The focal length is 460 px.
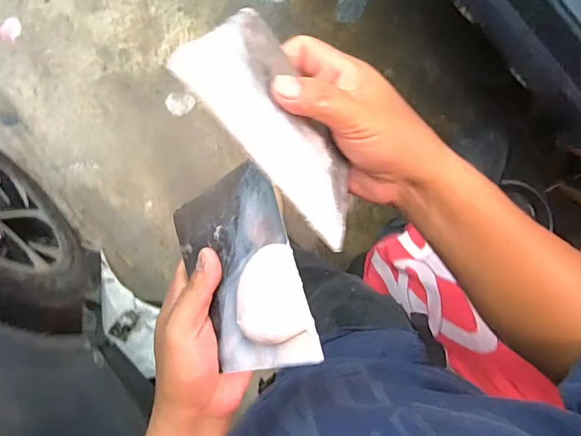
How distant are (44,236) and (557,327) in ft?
3.857

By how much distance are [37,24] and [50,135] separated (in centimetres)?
33.6

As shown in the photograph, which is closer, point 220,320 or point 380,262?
point 220,320

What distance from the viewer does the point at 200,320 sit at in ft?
1.068

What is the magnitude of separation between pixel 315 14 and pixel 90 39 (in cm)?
69.5

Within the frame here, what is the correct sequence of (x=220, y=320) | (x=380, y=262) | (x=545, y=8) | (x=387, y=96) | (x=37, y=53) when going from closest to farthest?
(x=387, y=96) → (x=220, y=320) → (x=545, y=8) → (x=380, y=262) → (x=37, y=53)

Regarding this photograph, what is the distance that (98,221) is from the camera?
4.536 feet

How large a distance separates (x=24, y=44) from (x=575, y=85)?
4.742 ft

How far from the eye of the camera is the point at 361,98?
0.972 ft

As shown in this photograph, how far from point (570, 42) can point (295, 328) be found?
0.881 meters

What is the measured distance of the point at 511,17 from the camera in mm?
973

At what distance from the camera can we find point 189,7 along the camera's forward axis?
1.424 metres

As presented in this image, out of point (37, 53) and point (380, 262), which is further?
point (37, 53)

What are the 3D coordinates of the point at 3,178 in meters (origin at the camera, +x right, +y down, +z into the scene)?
(-0.781, -0.108, 1.234)

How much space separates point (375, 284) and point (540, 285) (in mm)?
762

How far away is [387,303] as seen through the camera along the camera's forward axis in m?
0.720

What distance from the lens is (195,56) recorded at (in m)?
0.232

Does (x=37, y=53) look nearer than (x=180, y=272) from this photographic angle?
No

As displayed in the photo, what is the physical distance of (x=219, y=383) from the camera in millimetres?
337

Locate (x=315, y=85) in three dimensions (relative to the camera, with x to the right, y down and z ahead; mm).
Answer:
(15, -81, 284)

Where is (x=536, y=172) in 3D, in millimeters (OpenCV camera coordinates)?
(767, -142, 1488)

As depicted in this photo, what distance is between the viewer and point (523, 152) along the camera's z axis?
1.492 meters

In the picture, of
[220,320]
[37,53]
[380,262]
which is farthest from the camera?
[37,53]
